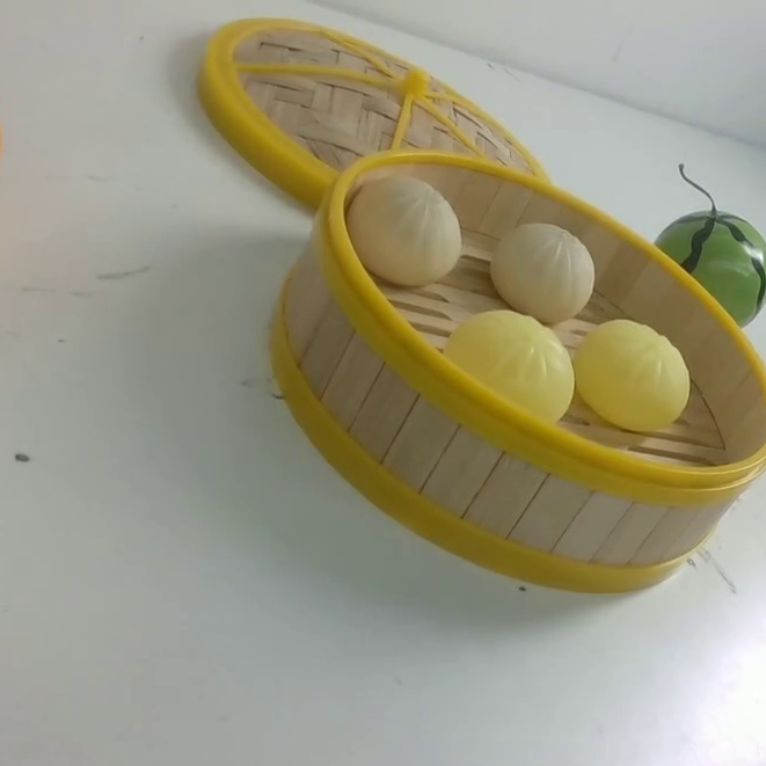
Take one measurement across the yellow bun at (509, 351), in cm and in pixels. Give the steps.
Real size ≈ 5.1 cm
Opposite edges: (463, 322), (573, 393)
Size in pixels = sqrt((573 - 463)^2 + (393 - 322)^2) = 131 px
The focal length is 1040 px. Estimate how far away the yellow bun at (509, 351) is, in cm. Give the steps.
Depth = focal length * real size / size in pixels = 1040 * 5.1 / 131 = 40.5 cm
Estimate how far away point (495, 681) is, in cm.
35.3
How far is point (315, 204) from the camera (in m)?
0.528
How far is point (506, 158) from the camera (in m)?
0.627
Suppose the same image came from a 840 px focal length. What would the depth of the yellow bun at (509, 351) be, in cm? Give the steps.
Depth = focal length * real size / size in pixels = 840 * 5.1 / 131 = 32.7 cm
